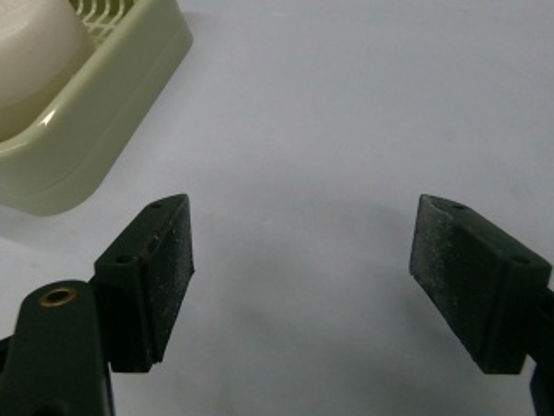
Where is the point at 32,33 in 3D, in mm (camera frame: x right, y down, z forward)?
(-83, -59, 125)

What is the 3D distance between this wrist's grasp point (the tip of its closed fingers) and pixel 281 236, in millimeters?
17

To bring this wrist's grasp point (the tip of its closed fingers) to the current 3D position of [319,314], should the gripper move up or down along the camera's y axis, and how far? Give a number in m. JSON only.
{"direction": "down", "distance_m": 0.026}

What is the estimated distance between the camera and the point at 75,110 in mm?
133

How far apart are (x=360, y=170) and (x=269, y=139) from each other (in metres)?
0.039

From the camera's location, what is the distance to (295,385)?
10.4 cm

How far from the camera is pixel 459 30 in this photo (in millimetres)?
170

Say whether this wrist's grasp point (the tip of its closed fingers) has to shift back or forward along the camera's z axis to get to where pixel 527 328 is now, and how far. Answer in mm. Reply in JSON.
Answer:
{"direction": "back", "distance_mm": 43}

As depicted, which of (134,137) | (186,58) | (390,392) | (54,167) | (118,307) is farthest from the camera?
(186,58)

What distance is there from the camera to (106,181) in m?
0.151

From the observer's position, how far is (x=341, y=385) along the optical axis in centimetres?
10.3

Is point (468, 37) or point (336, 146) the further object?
point (468, 37)

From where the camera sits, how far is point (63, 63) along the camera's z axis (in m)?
0.134

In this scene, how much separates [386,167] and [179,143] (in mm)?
84

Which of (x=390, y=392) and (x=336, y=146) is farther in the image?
(x=336, y=146)

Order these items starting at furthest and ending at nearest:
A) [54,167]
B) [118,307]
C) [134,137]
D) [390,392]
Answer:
[134,137], [54,167], [390,392], [118,307]

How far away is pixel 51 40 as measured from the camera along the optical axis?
5.07 inches

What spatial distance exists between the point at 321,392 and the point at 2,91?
0.458ft

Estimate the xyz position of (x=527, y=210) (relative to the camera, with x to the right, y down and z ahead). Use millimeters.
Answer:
(81, 1, 122)

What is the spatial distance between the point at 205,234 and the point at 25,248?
7.0 centimetres

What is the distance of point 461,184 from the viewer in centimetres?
13.0

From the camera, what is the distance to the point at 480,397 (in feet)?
0.320

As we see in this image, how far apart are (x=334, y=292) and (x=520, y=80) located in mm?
115

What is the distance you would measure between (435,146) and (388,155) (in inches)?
0.68

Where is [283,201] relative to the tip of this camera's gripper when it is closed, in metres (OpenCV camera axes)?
(-0.005, -0.009, 0.023)

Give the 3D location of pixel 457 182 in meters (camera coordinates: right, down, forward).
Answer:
(0.062, -0.009, 0.130)

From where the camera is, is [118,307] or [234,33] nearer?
[118,307]
